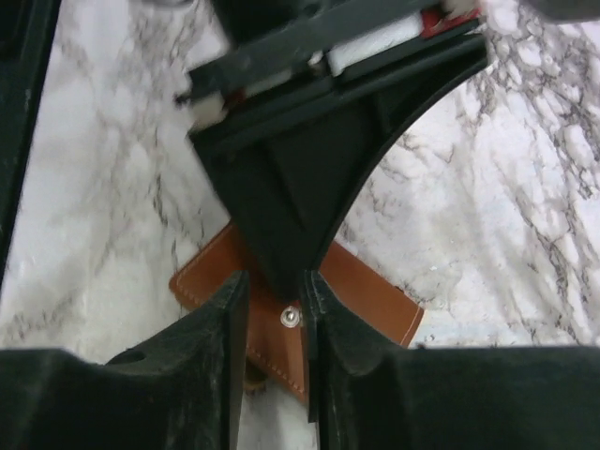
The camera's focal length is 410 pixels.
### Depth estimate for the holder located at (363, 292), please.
20.3 centimeters

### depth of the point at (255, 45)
11.3 centimeters

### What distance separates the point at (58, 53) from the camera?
24.4 centimeters

